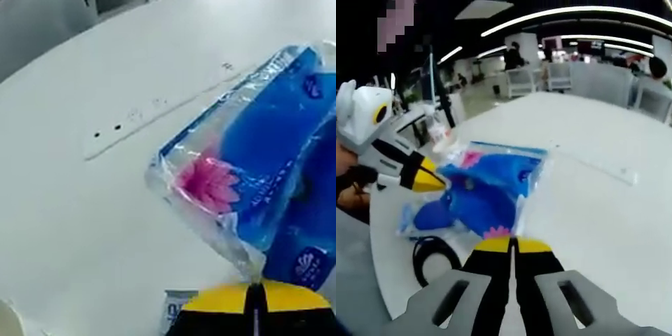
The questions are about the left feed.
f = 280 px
The camera sees the white counter at pixel (48, 196) at a depth of 35 cm.
The long white strip at pixel (160, 110) has a depth from the camera of 39 cm.
The z-distance from the camera to point (130, 256) is 26 cm.
Straight-line distance, the blue tissue pack at pixel (279, 163) to the long white strip at pixel (160, 110): 28 cm.
